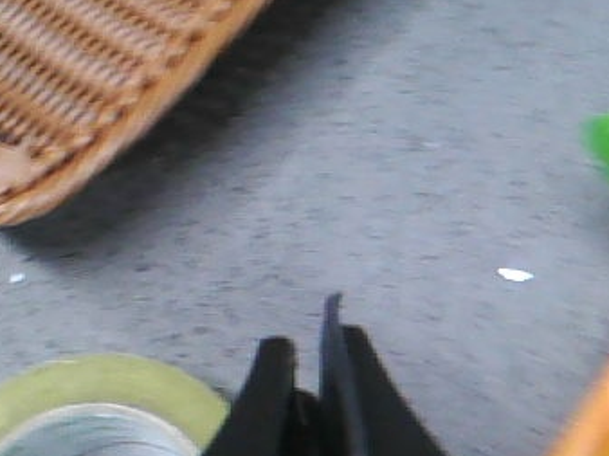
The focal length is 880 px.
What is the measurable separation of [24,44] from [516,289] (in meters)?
0.216

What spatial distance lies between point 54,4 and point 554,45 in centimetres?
20.8

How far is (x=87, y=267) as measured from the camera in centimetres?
33.1

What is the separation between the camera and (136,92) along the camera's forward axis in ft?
0.927

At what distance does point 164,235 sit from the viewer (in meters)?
0.336

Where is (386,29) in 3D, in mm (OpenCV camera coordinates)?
(35, -83, 368)

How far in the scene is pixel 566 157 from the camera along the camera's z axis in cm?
34.7

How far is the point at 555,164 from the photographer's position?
1.136ft

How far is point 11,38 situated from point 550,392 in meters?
0.247

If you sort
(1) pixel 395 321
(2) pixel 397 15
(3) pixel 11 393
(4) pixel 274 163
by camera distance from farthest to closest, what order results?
(2) pixel 397 15 → (4) pixel 274 163 → (1) pixel 395 321 → (3) pixel 11 393

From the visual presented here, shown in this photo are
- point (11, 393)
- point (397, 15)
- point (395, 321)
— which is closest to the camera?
point (11, 393)

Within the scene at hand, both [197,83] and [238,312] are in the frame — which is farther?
[197,83]

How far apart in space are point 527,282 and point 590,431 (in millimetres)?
87

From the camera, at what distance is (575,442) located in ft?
0.807

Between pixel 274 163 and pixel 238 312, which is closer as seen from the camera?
pixel 238 312

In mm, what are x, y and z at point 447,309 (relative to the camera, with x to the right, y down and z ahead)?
(52, 29, 325)

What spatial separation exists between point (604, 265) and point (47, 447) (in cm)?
20.3

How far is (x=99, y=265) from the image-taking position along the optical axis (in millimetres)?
332

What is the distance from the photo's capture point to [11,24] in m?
0.360

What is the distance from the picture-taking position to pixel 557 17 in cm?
37.2

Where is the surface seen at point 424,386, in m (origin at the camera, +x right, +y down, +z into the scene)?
(0.042, 0.055, 0.314)

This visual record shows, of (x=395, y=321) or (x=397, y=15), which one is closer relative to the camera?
(x=395, y=321)

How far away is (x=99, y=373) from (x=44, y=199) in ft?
0.183
